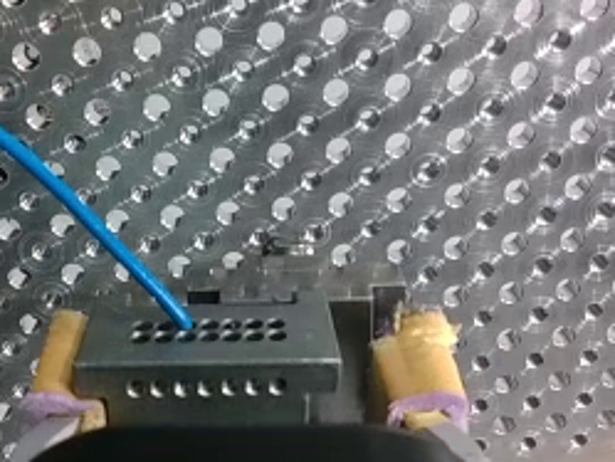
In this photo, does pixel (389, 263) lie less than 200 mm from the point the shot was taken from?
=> No.
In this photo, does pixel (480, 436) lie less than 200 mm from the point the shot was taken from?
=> No.
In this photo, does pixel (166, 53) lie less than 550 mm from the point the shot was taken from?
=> Yes.
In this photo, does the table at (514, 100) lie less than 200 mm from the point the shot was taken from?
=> No.
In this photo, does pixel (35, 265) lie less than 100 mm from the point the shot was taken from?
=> No.
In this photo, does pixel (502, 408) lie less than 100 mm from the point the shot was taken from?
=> No.
